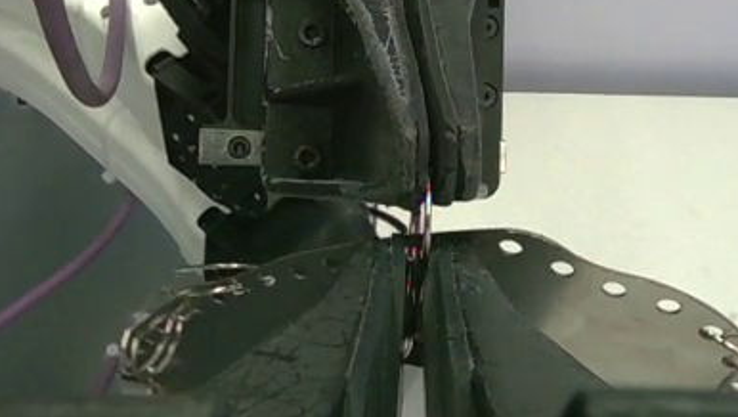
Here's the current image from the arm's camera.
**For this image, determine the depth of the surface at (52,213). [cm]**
The depth is 62.9cm.

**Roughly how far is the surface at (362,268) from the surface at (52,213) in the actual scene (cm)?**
The distance is about 55.3cm.

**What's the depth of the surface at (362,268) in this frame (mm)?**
126mm, roughly.

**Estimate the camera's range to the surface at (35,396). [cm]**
Its depth is about 52.8cm.

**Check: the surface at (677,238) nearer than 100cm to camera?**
yes

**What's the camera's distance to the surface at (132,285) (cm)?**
I'd estimate 58.2cm.

